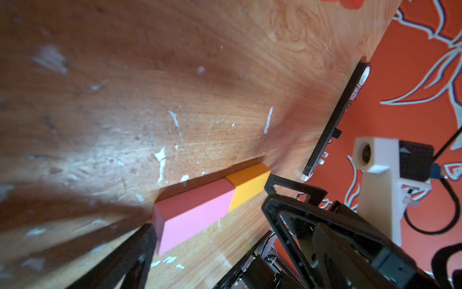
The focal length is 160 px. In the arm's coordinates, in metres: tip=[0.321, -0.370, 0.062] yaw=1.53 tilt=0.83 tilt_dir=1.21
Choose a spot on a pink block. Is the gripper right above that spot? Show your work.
Pink block: at (188, 212)
Spot straight below the gripper: (205, 200)
Gap right in the image ~ -0.012 m
Gap up in the image ~ 0.005 m (measured parallel to the ground, though from here the point appears below the landing spot)
Image right, in the arm's axes = (cos(yaw), sin(yaw)) = (cos(1.53), sin(1.53)) = (0.041, 0.999)
Image up, in the arm's axes = (-sin(yaw), cos(yaw)) = (-0.999, 0.041)
Move = gap right * image right + gap up * image up = -0.012 * (0.041, 0.999) + 0.005 * (-0.999, 0.041) = (-0.005, -0.012) m
Goal = tip + move = (0.321, -0.370) + (-0.005, -0.012) = (0.316, -0.382) m
Length of the move = sqrt((-0.005)**2 + (-0.012)**2) = 0.013 m
Lined up (within 0.02 m)? 0.013 < 0.02, so yes
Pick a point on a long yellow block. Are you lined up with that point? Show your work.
Long yellow block: at (249, 180)
Spot straight below the gripper: (205, 200)
Gap right in the image ~ 0.047 m
Gap up in the image ~ -0.022 m (measured parallel to the ground, though from here the point appears above the landing spot)
Image right, in the arm's axes = (cos(yaw), sin(yaw)) = (cos(1.53), sin(1.53)) = (0.041, 0.999)
Image up, in the arm's axes = (-sin(yaw), cos(yaw)) = (-0.999, 0.041)
Move = gap right * image right + gap up * image up = 0.047 * (0.041, 0.999) + (-0.022) * (-0.999, 0.041) = (0.024, 0.046) m
Goal = tip + move = (0.321, -0.370) + (0.024, 0.046) = (0.345, -0.324) m
Length of the move = sqrt(0.024**2 + 0.046**2) = 0.052 m
Lined up (within 0.02 m)? 0.052 >= 0.02, so no
